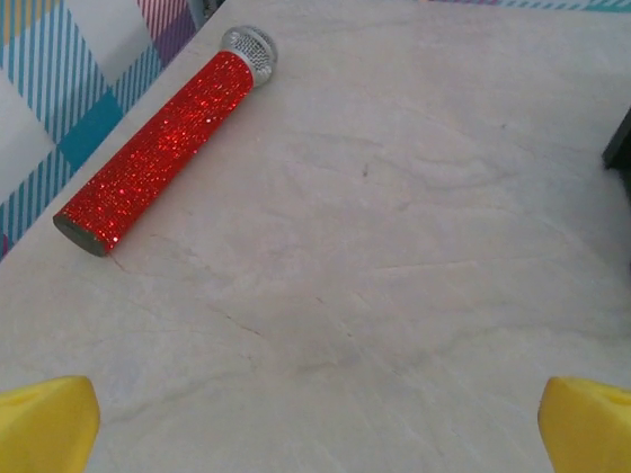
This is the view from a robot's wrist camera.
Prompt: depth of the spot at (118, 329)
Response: 263 mm

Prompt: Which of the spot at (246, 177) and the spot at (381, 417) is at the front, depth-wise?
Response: the spot at (381, 417)

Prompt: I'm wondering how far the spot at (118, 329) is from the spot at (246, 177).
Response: 137 mm

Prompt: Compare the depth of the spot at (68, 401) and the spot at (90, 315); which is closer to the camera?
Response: the spot at (68, 401)

